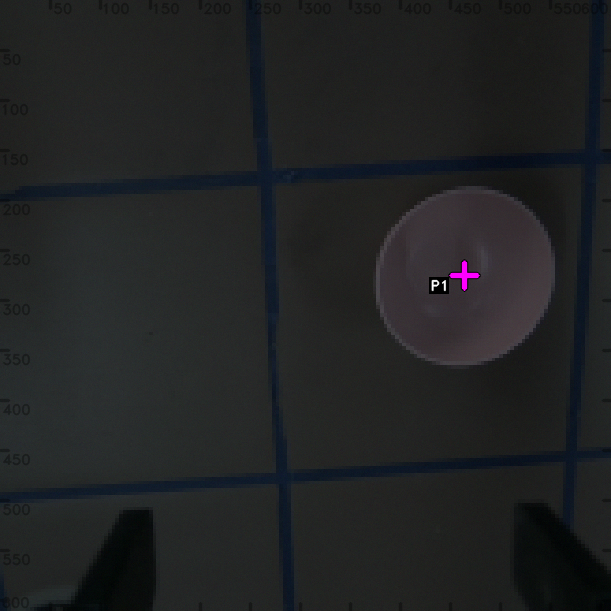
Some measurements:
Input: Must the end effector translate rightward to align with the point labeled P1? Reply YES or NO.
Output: YES
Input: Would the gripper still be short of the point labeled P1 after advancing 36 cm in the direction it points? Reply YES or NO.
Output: NO
